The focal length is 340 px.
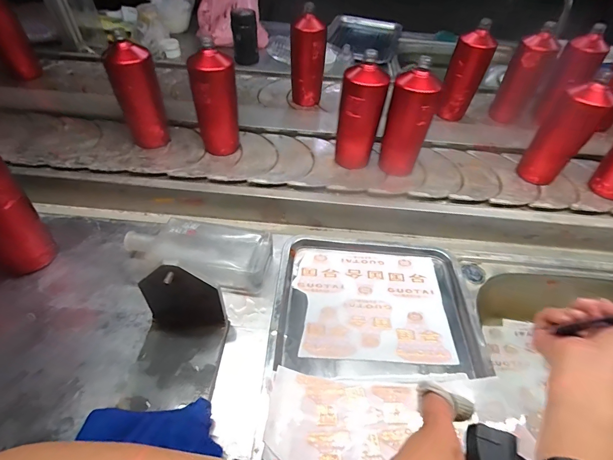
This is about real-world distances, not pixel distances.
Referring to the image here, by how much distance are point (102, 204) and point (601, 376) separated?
0.791m

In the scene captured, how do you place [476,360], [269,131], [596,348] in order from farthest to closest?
[269,131]
[476,360]
[596,348]

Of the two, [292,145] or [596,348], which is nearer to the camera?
[596,348]

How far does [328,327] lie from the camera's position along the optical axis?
48.3cm

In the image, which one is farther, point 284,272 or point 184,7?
point 184,7

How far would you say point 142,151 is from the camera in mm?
729

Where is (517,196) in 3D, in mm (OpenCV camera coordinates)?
(408, -65, 661)

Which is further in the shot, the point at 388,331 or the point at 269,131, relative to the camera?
the point at 269,131

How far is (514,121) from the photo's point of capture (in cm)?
86.3

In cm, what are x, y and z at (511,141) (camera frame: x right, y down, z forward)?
(47.5, -20.5, 79.2)

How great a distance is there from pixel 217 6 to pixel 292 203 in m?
0.896

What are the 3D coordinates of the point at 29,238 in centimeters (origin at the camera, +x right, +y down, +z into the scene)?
(-39.9, 1.3, 49.2)

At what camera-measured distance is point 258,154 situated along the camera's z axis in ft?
2.379

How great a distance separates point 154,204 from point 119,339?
293 millimetres

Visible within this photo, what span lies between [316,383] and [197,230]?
0.940ft

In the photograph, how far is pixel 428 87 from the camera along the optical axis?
577mm

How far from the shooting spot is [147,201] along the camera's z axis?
2.187ft

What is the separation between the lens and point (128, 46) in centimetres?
62.6

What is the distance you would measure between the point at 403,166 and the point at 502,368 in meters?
0.397

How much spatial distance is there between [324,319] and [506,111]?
73.5cm

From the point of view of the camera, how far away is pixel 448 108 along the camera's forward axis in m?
0.838

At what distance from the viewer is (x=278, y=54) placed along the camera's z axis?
1.181 meters

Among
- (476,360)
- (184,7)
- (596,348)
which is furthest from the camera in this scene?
(184,7)
